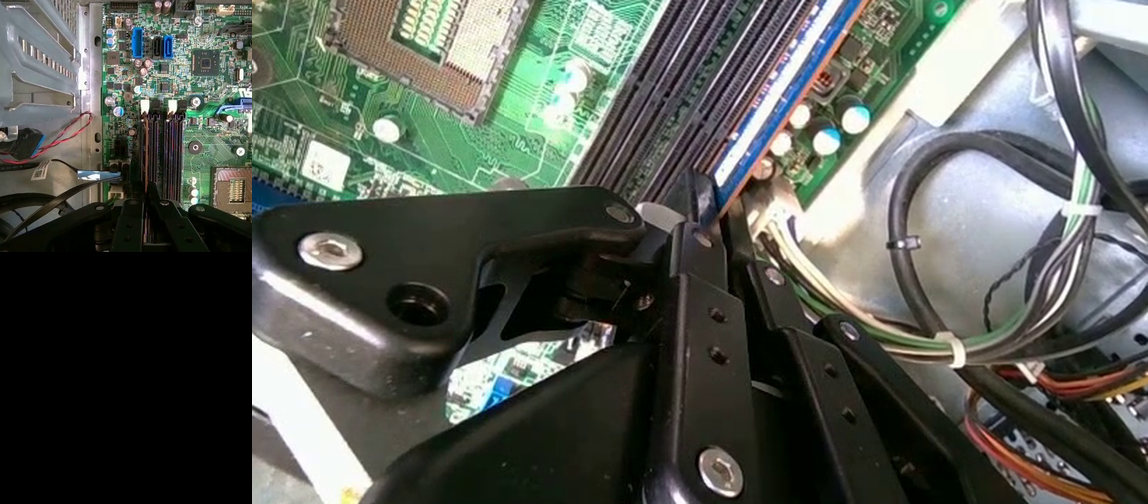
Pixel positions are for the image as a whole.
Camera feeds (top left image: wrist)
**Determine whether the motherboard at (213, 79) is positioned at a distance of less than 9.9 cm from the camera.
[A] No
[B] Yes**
[A]

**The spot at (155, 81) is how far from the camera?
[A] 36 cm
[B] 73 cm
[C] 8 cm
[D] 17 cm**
[D]

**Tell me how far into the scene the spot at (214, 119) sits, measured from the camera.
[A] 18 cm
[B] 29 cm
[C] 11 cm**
[A]

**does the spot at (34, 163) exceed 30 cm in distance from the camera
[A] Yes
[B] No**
[B]

